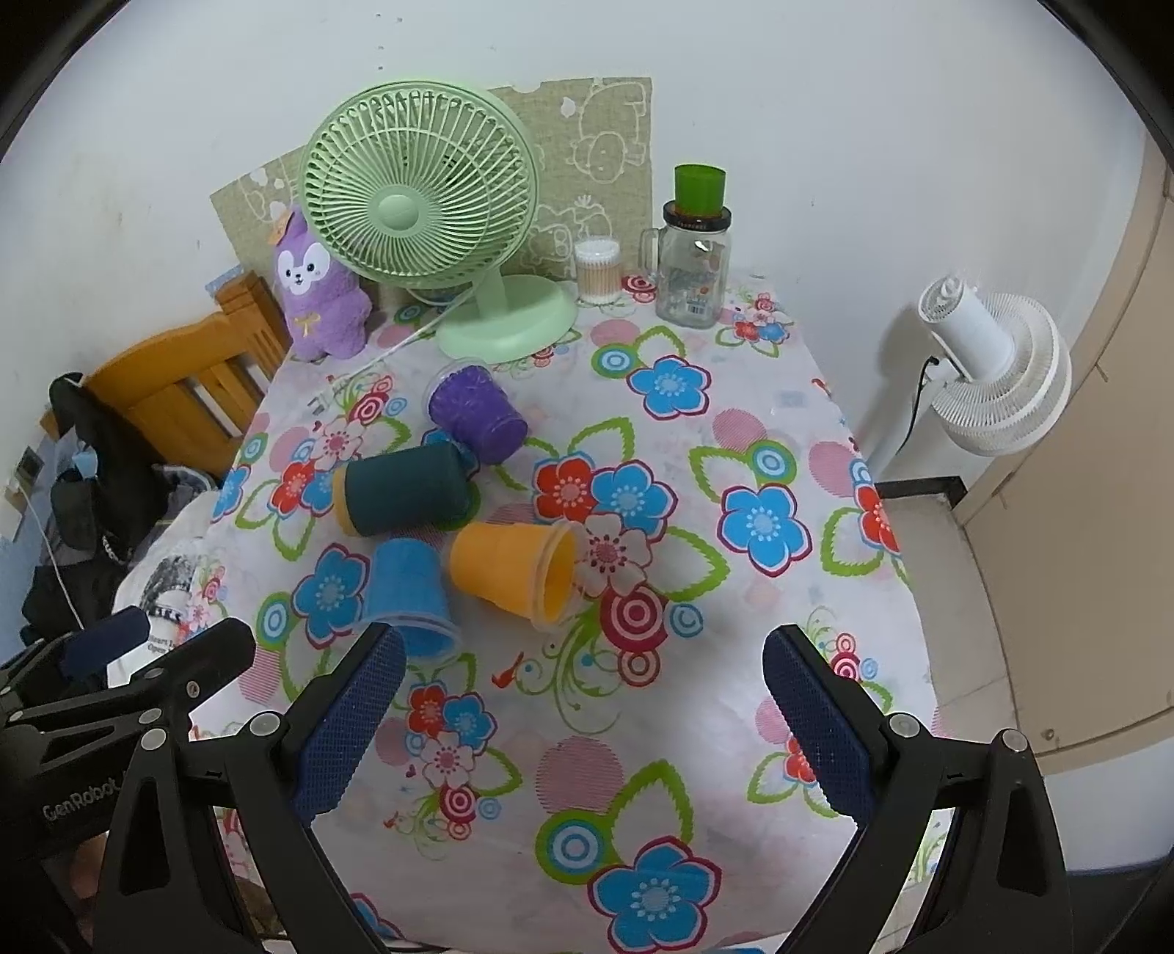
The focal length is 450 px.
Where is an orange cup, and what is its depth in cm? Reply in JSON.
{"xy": [519, 568], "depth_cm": 27.8}
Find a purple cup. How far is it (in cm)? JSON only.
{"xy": [467, 402], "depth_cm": 36.9}
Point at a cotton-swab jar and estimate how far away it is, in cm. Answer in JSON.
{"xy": [596, 256], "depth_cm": 47.3}
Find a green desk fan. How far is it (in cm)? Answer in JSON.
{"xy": [422, 173], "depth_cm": 26.3}
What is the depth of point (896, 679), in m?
0.266
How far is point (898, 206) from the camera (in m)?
0.437
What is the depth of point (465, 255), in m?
0.338
